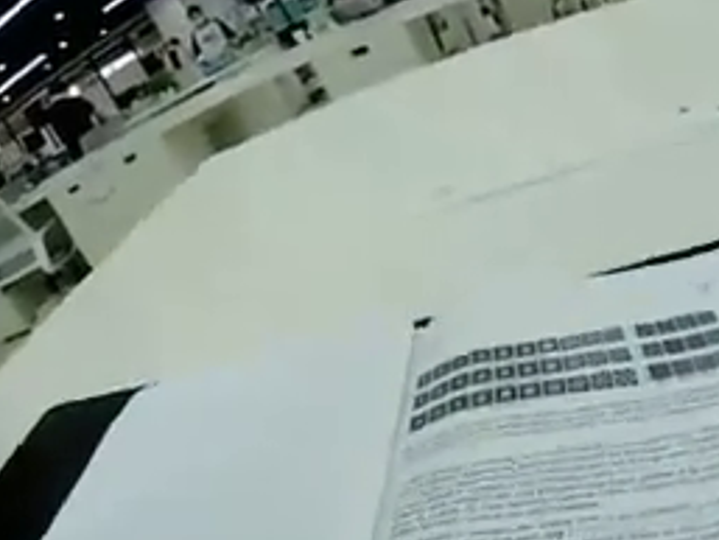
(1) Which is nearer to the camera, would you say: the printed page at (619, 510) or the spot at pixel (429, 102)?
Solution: The printed page at (619, 510).
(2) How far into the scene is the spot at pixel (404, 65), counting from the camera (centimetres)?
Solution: 218.5 cm.
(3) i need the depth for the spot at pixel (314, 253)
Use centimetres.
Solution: 44.2 cm.
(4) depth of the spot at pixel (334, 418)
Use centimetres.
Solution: 24.7 cm.
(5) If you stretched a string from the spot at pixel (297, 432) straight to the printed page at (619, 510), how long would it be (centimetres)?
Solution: 14.3 cm.
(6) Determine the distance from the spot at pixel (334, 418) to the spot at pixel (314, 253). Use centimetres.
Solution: 21.0 cm.
